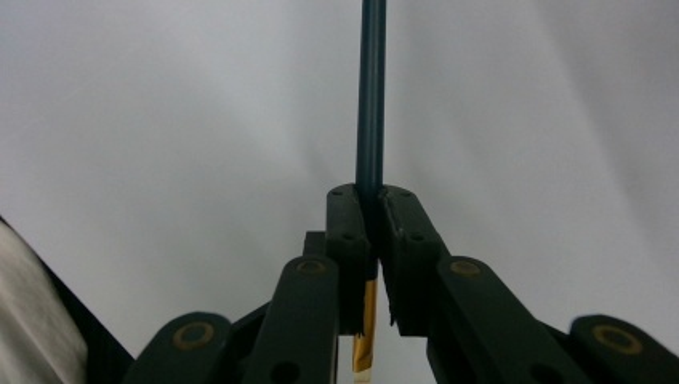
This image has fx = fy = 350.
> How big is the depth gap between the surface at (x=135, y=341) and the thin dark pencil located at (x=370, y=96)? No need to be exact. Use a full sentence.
Subtracting the depth of the thin dark pencil located at (x=370, y=96) from that of the surface at (x=135, y=341) gives 0.08 m.
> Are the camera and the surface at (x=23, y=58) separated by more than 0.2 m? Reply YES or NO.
NO
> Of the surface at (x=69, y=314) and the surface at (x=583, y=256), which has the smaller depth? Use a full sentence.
Comparing the surface at (x=69, y=314) with the surface at (x=583, y=256), the nearer to the camera is the surface at (x=583, y=256).
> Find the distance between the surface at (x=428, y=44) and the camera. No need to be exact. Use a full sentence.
The estimated depth of the surface at (x=428, y=44) from the camera is 0.13 m.
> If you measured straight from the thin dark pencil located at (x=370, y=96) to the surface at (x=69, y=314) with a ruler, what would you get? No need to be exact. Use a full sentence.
The actual distance between the thin dark pencil located at (x=370, y=96) and the surface at (x=69, y=314) is close to 0.24 m.
